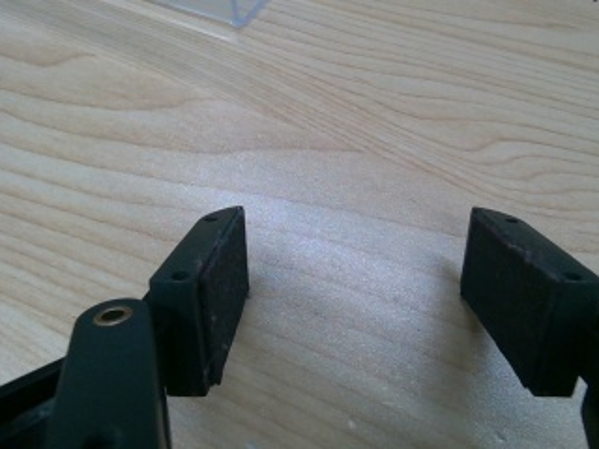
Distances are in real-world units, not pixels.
Any idea how far point 564,92 is from point 188,92? 5.3 inches
Quick sanity check: point 292,266 more than 2 inches out from the camera? Answer yes or no. yes
In this picture, how far from the camera is point 581,345? 2.6 inches
which is nearer, point 397,305 or point 188,92 point 397,305
How far into the scene is point 491,236, counting from the camera? 3.2 inches
